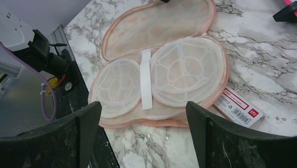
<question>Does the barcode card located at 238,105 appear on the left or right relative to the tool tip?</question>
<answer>Right</answer>
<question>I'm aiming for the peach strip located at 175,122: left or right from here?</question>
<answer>Right</answer>
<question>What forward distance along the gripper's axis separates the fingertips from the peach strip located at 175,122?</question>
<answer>38 millimetres</answer>
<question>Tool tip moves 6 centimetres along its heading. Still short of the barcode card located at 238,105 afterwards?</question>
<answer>No</answer>
